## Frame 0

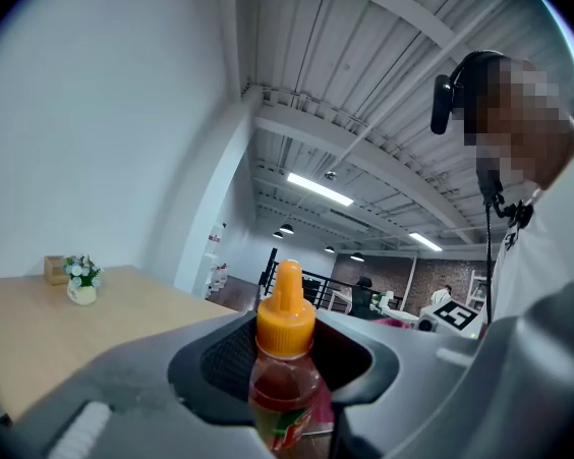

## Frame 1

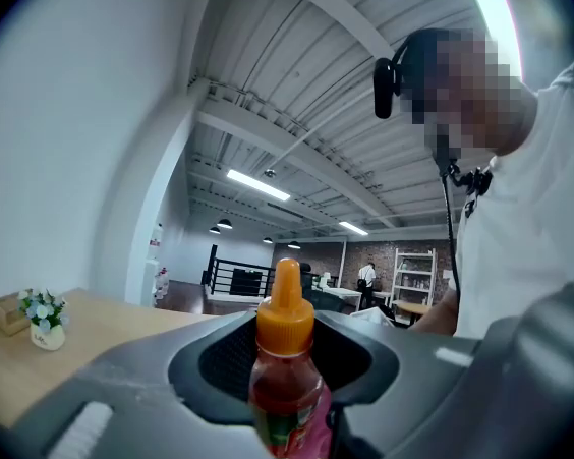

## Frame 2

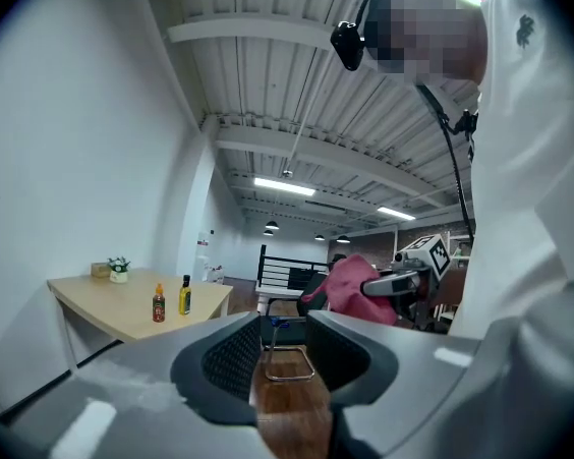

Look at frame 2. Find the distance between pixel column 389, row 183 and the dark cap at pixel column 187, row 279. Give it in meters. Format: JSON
{"answer_m": 3.2}

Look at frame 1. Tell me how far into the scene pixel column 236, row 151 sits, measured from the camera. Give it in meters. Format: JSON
{"answer_m": 2.6}

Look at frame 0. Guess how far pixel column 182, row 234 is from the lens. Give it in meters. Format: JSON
{"answer_m": 1.1}

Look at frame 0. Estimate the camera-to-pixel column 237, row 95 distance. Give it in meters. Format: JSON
{"answer_m": 1.3}

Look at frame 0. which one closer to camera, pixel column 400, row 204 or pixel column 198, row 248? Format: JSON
{"answer": "pixel column 198, row 248"}

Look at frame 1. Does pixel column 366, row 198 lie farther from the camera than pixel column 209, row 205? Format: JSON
{"answer": false}

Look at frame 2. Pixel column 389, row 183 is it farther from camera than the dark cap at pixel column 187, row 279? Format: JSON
{"answer": true}

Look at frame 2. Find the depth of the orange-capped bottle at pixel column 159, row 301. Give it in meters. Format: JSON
{"answer_m": 0.5}

